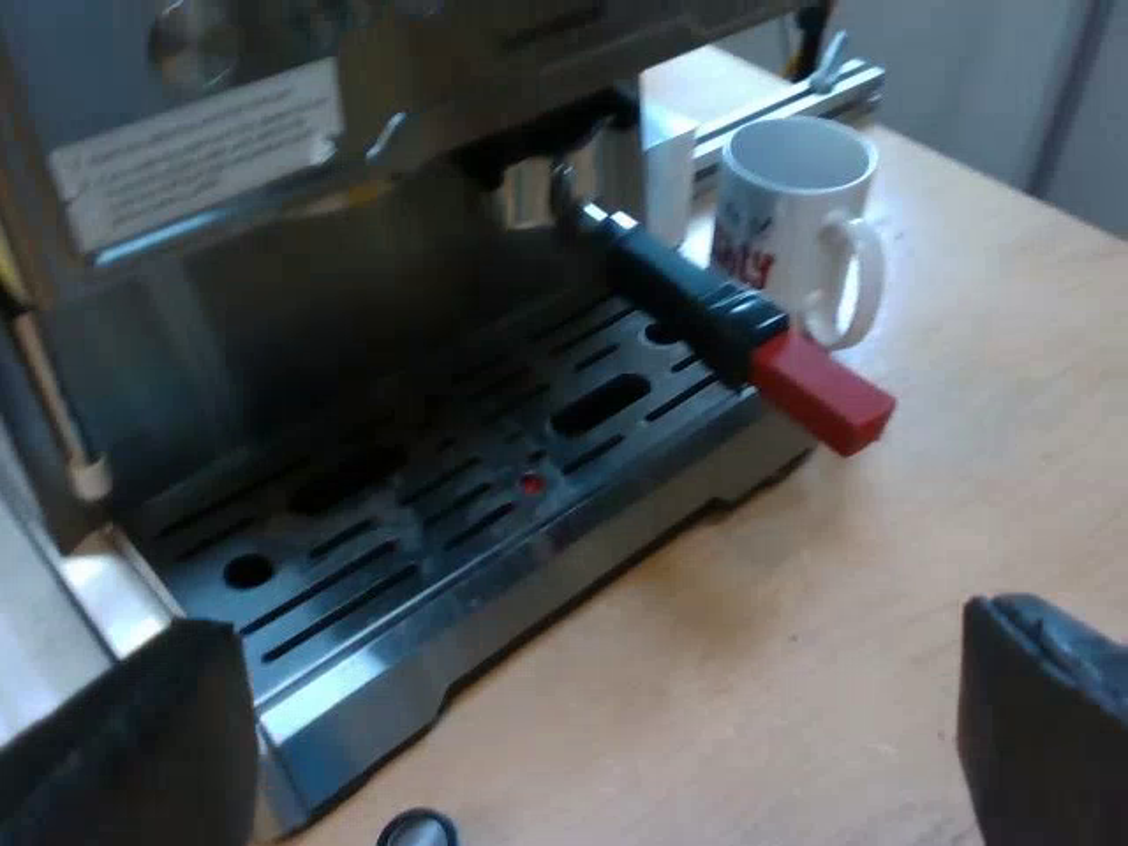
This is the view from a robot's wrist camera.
Input: Relative to the white mug at <769, 203>, where is the slotted drip tray at <314, 547> along the camera's left/right, up/down and forward/back axes? Report lengths in inches. Positive means left and down and forward.
Output: (7.9, 6.5, -5.2)
Input: Is the white mug narrower than 9 inches or not? True or false?
Output: true
